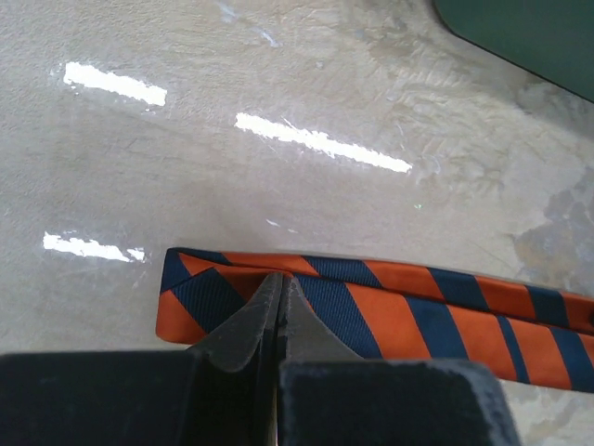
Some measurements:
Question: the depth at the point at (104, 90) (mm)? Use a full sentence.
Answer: In this image, the depth of the point at (104, 90) is roughly 131mm.

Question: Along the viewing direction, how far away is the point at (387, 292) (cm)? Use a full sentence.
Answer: Relative to the camera, the point at (387, 292) sits at a depth of 17.2cm.

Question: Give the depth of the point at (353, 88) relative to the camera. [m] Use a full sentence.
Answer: In this image, the depth of the point at (353, 88) is roughly 0.155m.

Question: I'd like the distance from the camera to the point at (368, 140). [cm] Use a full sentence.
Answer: The z-distance from the camera to the point at (368, 140) is 16.1cm.

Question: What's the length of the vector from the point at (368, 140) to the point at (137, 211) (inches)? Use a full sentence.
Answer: In the real scene, the point at (368, 140) and the point at (137, 211) are separated by 4.0in, point to point.

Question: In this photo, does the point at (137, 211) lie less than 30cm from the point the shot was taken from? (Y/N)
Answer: Y

